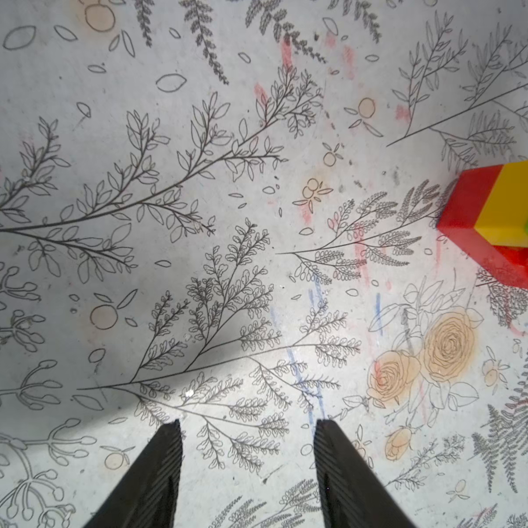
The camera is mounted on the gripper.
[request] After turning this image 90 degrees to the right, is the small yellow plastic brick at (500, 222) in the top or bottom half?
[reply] bottom
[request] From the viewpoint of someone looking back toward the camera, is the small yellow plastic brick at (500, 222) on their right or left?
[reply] left
